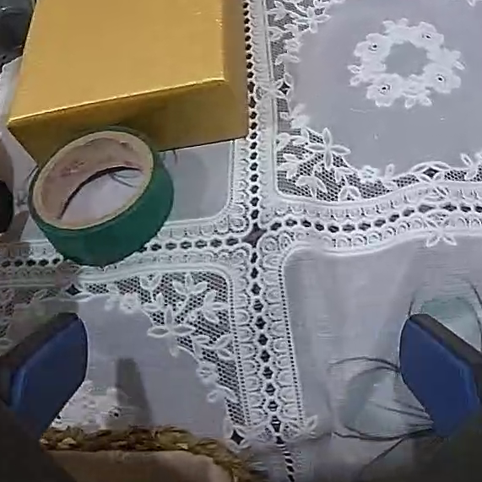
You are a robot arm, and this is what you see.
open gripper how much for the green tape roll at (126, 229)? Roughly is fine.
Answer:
5 cm
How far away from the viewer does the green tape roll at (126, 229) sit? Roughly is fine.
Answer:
20 cm
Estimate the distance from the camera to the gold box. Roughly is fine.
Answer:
23 cm
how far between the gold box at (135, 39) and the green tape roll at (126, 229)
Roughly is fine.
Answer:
7 cm
